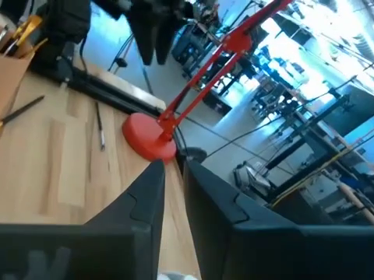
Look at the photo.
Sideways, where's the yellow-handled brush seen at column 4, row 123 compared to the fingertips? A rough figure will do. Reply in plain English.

The left/right displacement of the yellow-handled brush seen at column 4, row 123 relative to the tool tip is 24 cm to the left.

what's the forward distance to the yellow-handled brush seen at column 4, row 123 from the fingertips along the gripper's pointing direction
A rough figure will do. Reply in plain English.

Looking down the gripper's axis, the fingertips are behind the yellow-handled brush seen at column 4, row 123 by 28 cm.

